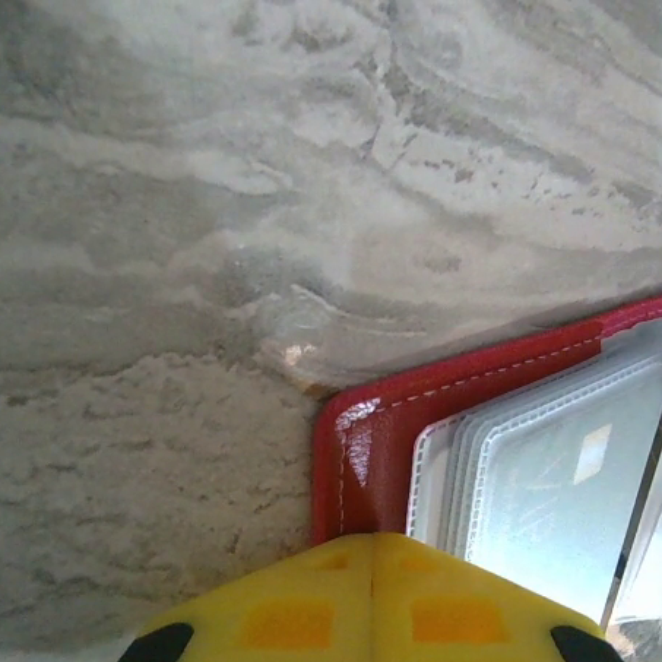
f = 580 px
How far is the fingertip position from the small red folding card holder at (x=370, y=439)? 0.025 meters
